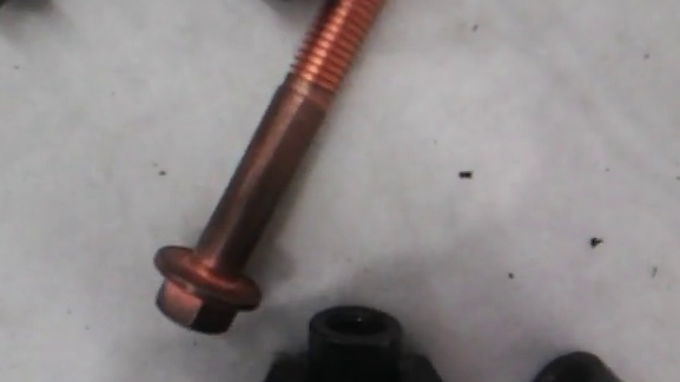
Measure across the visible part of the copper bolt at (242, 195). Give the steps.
Real span ~ 5.8 cm
Edges: (187, 327), (318, 18)
Apparent span = sqrt((318 - 187)**2 + (327 - 18)**2) = 336 px
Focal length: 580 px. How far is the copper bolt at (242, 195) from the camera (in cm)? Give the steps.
Depth = focal length * real span / apparent span = 580 * 5.8 / 336 = 10.0 cm
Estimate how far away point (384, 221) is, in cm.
11.5
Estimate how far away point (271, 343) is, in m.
0.121
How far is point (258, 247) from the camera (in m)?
0.115
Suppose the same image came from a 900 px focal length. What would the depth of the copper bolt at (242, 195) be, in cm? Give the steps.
Depth = focal length * real span / apparent span = 900 * 5.8 / 336 = 15.5 cm
